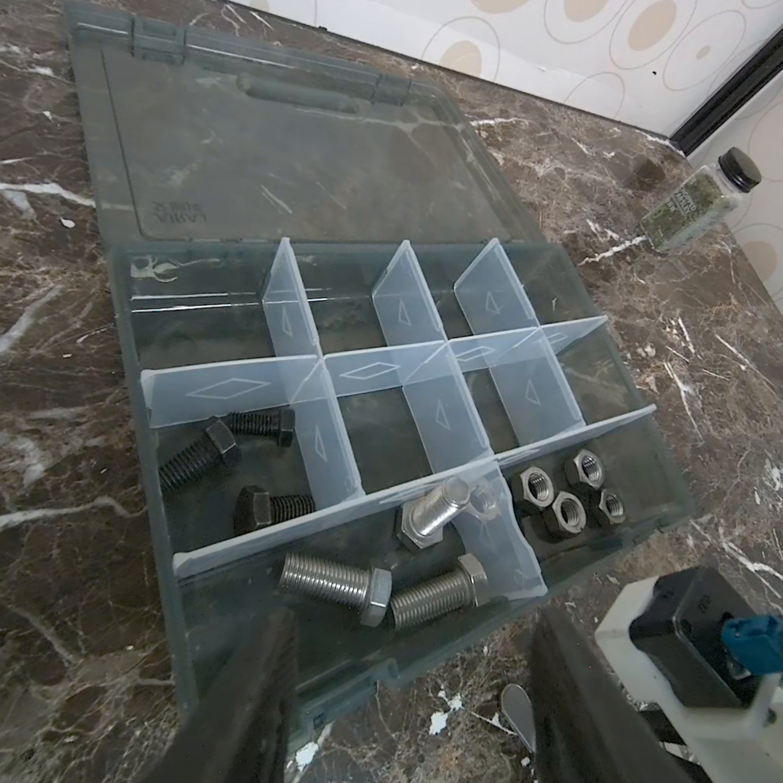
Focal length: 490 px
> If you push the black screw at (x=210, y=454) sideways from its right side, as seen from the camera, does it move toward the gripper or away from the gripper?
away from the gripper
> Someone sharing the camera's viewpoint is told to glance toward the black screw at (x=210, y=454). With 12 o'clock straight ahead, should they glance nearer 3 o'clock or 9 o'clock?
9 o'clock
